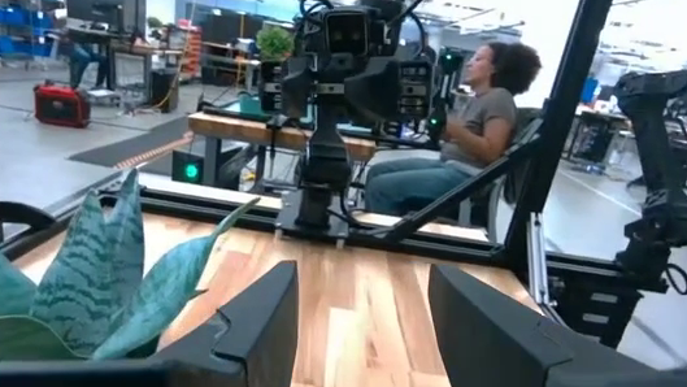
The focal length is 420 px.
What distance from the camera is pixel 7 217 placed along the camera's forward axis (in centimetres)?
57.6

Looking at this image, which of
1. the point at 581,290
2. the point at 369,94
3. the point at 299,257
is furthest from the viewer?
the point at 581,290

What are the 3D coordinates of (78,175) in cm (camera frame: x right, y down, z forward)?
(-191.4, -12.6, 299.1)

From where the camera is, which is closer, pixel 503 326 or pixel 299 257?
pixel 503 326

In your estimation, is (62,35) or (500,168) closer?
(500,168)

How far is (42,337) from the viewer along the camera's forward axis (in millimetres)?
168

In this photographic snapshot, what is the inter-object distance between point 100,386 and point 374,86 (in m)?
0.414

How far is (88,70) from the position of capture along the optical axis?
16.595ft

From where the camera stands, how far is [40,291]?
22.2 cm

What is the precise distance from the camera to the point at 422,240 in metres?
0.776

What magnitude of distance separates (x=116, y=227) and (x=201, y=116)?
1576 millimetres

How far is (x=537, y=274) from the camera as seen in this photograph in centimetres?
67.5

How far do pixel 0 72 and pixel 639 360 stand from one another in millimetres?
6652

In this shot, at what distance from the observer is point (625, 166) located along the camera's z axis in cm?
525.5

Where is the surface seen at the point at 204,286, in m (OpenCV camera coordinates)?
(-0.182, 0.122, 0.543)

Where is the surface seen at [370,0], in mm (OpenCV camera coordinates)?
(30, -214, 475)

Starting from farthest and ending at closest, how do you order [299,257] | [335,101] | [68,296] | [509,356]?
[299,257] > [335,101] > [68,296] > [509,356]

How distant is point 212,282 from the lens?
0.553m

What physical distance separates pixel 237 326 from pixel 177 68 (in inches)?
225.34

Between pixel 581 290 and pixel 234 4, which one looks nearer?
pixel 581 290

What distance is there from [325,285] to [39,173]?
3.167m

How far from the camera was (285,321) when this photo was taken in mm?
82

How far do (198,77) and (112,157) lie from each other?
7.105ft
